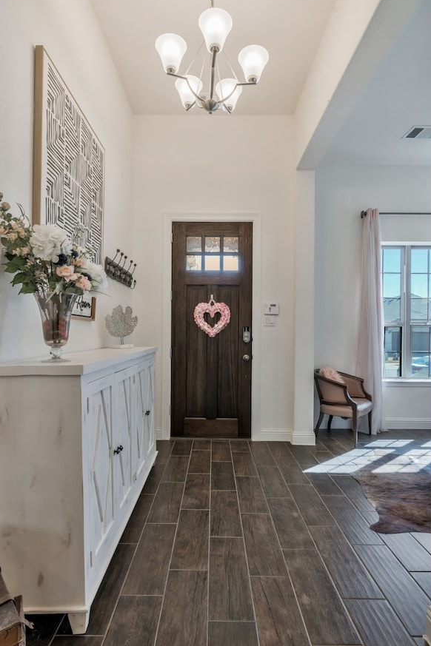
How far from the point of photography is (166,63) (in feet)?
6.71

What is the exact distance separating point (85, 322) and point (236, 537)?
1631mm

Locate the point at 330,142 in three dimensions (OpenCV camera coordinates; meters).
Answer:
(1.01, -1.59, 3.12)

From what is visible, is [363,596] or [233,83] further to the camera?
[233,83]

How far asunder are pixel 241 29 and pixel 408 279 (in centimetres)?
329

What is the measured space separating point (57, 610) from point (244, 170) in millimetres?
3779

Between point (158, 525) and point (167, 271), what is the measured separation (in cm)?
244

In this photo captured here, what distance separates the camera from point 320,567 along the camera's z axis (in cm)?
170

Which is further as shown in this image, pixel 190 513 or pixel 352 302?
pixel 352 302

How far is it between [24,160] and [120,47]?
6.52 feet

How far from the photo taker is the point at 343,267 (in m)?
4.28

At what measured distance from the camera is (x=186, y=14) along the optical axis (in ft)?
8.44

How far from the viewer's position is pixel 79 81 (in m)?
2.28

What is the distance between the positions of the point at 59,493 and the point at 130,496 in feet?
2.78

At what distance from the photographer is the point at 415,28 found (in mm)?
2397

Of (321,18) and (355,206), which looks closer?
(321,18)

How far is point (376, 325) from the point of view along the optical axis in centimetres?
407

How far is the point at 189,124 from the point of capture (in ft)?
12.3

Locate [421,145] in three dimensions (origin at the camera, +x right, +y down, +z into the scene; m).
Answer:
(2.27, -1.96, 3.93)

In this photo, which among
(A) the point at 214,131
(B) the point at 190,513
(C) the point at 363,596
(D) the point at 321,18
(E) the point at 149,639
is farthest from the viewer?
(A) the point at 214,131

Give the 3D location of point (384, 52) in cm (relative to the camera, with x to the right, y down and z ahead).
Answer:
(97, -155, 206)

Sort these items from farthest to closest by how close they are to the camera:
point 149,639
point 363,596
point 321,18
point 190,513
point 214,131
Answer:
point 214,131 > point 321,18 > point 190,513 > point 363,596 > point 149,639

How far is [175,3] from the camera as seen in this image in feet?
8.14
